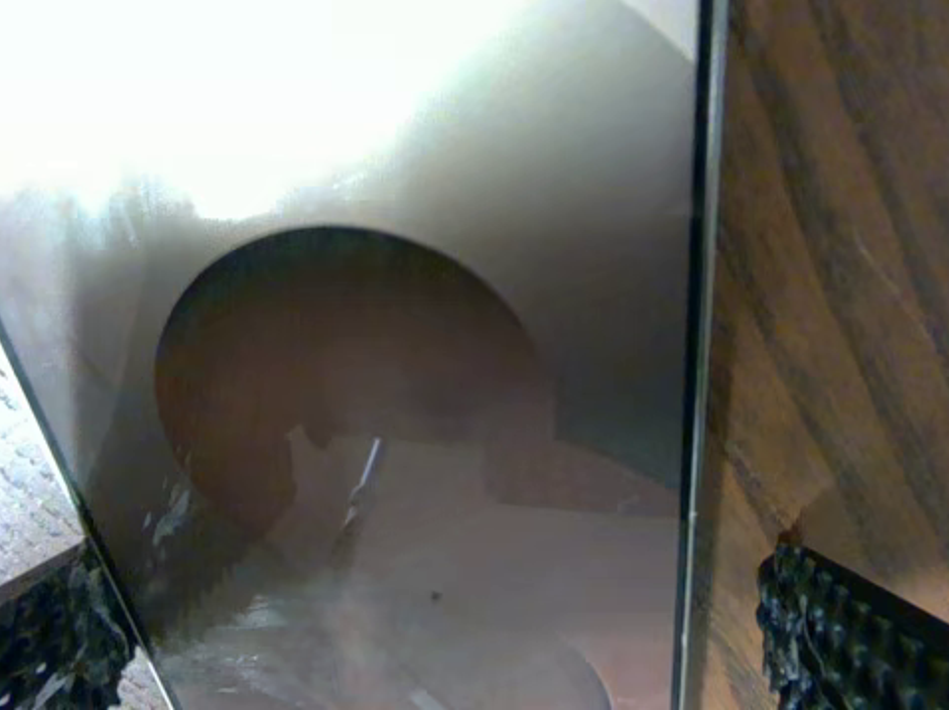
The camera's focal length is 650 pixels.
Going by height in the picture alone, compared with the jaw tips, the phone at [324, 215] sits higher.
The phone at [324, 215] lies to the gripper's left.
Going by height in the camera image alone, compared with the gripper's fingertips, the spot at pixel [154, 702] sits lower.
